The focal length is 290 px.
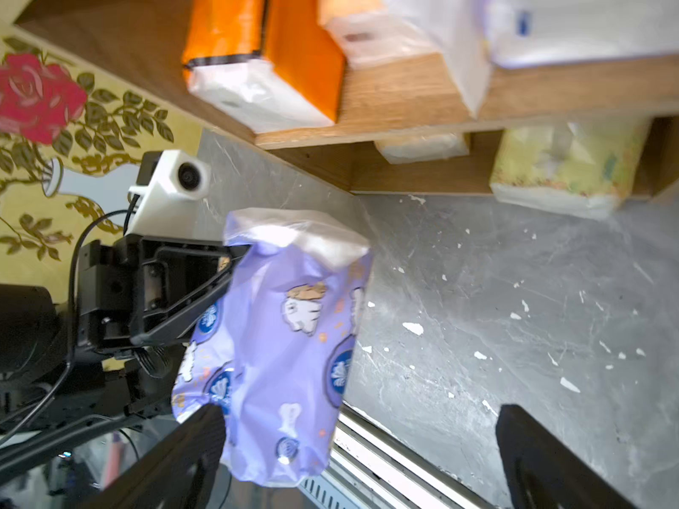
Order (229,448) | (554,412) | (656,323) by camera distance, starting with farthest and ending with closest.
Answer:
(554,412) > (656,323) > (229,448)

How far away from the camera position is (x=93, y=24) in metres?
0.169

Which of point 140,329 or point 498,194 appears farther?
point 498,194

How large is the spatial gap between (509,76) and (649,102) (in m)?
0.061

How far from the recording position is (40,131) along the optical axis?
505 mm

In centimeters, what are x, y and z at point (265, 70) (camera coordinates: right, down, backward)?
(-4.0, -9.4, -16.0)

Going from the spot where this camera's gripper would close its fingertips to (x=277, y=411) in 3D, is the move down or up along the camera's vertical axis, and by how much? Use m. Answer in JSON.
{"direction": "down", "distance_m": 0.030}

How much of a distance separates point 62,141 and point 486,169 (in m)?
0.680

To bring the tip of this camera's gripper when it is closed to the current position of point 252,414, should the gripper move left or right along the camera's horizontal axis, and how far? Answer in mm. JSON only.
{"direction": "left", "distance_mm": 53}

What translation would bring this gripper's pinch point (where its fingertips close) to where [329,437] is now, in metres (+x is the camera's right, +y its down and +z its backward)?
(-0.012, 0.046, -0.068)

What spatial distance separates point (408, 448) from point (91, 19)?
1.430 feet

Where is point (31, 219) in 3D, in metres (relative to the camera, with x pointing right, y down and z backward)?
(-0.519, -0.054, -0.517)

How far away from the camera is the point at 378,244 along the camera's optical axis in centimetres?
37.7

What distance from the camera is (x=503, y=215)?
0.976 feet

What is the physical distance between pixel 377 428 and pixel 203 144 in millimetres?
599

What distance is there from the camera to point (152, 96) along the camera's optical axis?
7.82 inches

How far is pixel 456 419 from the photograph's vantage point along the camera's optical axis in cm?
30.7

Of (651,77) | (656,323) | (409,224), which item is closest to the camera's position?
(651,77)

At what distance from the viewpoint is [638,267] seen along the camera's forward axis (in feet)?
0.770

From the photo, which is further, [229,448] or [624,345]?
[624,345]

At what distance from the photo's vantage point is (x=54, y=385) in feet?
0.758

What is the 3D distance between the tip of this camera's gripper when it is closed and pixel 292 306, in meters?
0.077

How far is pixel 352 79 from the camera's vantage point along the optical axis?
0.209 metres

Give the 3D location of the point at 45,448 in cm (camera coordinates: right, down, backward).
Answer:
(-29.3, 18.2, -30.5)

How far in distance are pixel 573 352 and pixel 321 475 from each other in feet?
1.089

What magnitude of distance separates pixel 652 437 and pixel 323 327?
297 mm

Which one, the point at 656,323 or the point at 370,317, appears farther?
the point at 370,317
